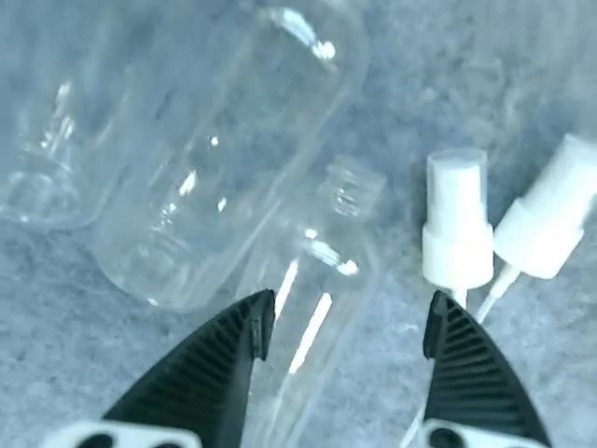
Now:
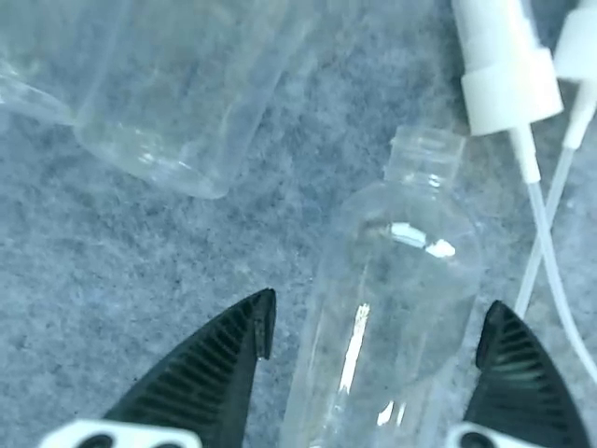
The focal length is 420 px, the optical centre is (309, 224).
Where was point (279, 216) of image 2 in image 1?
hidden
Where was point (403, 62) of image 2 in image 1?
[381, 199]
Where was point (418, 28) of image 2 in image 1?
[400, 175]
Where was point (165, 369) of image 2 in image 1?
on the gripper
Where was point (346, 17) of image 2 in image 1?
[339, 152]
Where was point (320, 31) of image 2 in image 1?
[314, 159]
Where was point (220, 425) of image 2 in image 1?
on the gripper
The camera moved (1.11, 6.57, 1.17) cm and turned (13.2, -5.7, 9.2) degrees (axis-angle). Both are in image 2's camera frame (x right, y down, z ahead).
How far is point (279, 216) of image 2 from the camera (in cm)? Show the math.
In image 1: hidden, so can't triangulate
Estimated depth ≈ 13.3 cm
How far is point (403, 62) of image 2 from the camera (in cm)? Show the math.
In image 1: (381, 199)
Lens distortion: small
Without the rotation = (381, 199) rotated by (-13.2, 5.7, -9.2) degrees = (429, 282)
Parallax in y = 282 − 62 = 220 px
Pixels from centre = 282 − 224 = 58 px
Depth = (focal length × move down − pixels from centre × move ahead) / parallax = (420 × 6.57 − 58 × 1.17) / 220 = (2759.4 − 67.86) / 220 = 2691.54 / 220 = 12.2 cm
